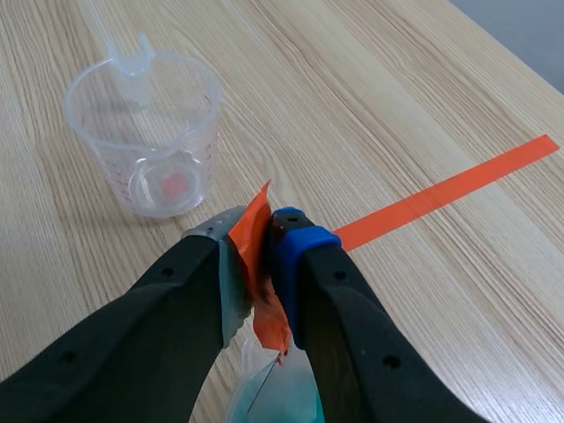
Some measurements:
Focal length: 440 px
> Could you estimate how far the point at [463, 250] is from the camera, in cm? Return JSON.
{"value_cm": 32.4}
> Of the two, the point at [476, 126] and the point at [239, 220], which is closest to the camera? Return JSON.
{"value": "point at [239, 220]"}
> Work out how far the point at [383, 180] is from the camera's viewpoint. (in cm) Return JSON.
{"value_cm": 35.6}
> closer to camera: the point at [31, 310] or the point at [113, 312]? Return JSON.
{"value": "point at [113, 312]"}
